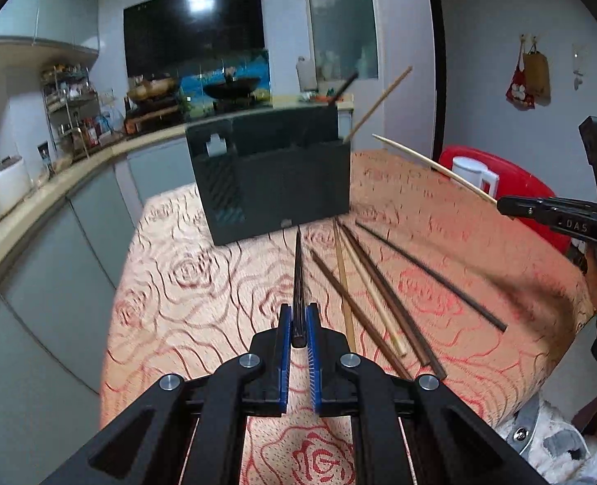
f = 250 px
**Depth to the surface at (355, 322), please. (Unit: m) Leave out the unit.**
0.221

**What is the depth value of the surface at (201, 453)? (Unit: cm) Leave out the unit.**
3.8

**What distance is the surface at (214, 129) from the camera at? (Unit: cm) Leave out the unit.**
25.4

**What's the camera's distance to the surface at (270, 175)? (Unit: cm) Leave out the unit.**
30.8

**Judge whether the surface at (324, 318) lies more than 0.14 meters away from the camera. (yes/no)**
Yes.

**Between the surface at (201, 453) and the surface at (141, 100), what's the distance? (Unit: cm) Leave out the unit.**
143.3

